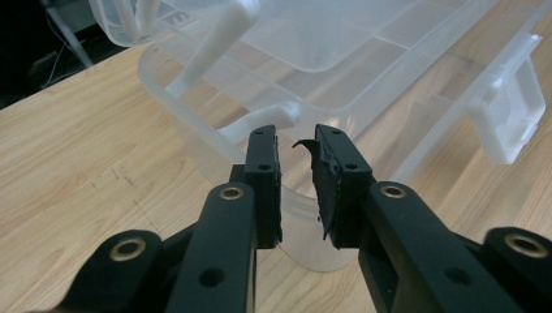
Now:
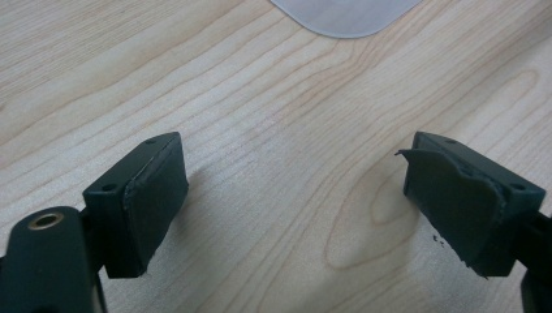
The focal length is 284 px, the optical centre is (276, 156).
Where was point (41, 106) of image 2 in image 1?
out of view
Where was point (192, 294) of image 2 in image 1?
out of view
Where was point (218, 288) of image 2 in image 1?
out of view
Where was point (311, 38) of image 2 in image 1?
[304, 272]
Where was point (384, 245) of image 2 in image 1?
out of view
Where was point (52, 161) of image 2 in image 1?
out of view
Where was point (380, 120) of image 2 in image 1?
out of view
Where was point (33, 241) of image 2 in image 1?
on the gripper
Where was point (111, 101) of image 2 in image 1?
out of view
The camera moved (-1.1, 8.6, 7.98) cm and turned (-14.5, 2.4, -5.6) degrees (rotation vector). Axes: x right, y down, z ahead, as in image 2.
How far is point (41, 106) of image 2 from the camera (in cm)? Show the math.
Same point in image 1: out of view, so can't triangulate
Estimated depth ≈ 11.7 cm
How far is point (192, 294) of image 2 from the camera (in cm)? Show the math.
Same point in image 1: out of view, so can't triangulate
Estimated depth ≈ 9.0 cm
